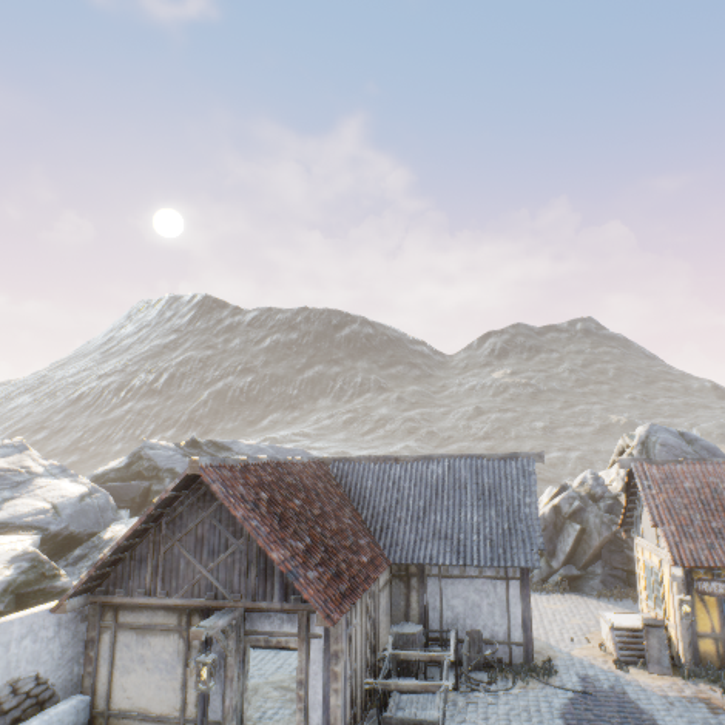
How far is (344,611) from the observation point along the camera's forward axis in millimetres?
9783

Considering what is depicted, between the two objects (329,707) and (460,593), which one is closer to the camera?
(329,707)

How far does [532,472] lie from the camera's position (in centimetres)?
1556

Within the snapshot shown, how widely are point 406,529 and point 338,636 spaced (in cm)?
537

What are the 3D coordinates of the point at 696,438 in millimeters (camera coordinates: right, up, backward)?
(16871, -4004, -23344)

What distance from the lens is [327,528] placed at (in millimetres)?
12803

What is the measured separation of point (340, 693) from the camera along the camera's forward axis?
9816 millimetres

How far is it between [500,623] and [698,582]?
18.5 feet

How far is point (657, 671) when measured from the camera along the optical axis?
12854 millimetres

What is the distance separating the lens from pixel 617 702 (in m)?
11.5

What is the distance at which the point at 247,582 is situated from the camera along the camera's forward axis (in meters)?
10.5

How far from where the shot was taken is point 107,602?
36.5 ft

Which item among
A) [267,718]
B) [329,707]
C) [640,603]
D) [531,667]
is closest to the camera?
[329,707]

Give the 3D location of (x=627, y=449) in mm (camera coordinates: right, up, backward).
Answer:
(13475, -4580, -23792)

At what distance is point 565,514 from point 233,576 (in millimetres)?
18128

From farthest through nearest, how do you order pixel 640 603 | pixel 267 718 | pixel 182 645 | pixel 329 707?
pixel 640 603 → pixel 267 718 → pixel 182 645 → pixel 329 707

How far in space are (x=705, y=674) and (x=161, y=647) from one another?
13.9m

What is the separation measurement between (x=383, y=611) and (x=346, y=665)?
382cm

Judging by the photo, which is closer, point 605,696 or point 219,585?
point 219,585

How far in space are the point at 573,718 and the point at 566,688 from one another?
1380 mm

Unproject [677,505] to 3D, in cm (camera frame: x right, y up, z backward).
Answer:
(981, -452, -1438)

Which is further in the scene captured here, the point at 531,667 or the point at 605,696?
the point at 531,667

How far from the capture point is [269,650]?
52.1 feet
